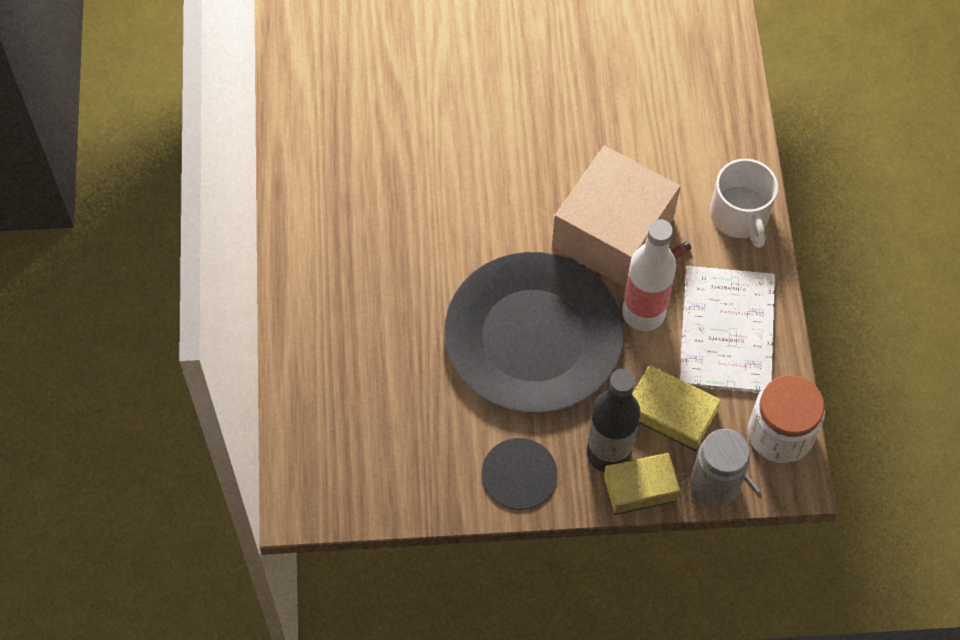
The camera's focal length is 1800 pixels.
For the log: distance between the sponge near x=641, y=484 and the bottle near x=650, y=279? (in m) Digits only.
0.27
does the sponge near x=641, y=484 sit further than 1.1 meters away from the lens
Yep
point x=691, y=405 further than 1.1 meters from cam
Yep
is the book near x=727, y=329 closer than 3.2 meters to the camera
Yep
What is the true 3D distance from the book near x=727, y=329 to point x=691, y=405? (in m) Digits only.
0.14
What distance is the bottle near x=650, y=279 from the camera at? (in m) Digits only.
2.35
